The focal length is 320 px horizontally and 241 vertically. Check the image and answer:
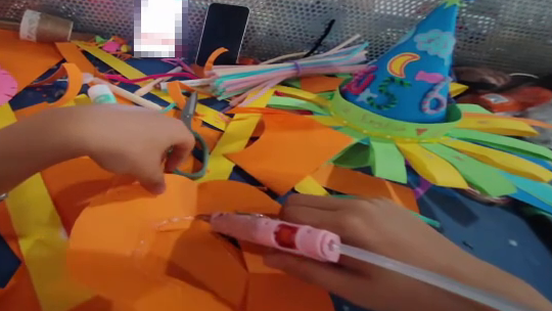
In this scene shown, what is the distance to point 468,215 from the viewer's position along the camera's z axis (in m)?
0.463

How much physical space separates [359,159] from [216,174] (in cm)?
18.4

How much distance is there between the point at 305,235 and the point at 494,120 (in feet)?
1.384

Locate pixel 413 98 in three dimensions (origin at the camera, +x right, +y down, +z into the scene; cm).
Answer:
(15.8, -9.4, 42.5)

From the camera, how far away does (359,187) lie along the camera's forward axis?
16.85 inches

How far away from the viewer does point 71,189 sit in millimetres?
287

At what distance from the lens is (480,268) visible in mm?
286

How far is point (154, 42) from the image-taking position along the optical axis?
0.441m

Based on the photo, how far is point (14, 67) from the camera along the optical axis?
1.168 feet

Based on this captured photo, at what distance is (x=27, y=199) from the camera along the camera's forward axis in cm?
26.6

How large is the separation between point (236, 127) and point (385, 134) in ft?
0.600

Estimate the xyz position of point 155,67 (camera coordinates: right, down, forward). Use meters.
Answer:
(-0.189, -0.183, 0.469)

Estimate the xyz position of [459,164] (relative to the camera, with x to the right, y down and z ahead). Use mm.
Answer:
(188, 4, 425)

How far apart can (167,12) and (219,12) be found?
87mm

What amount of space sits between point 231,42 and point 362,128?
0.264 meters

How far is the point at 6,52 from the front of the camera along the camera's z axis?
369 millimetres

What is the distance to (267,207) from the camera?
340 mm
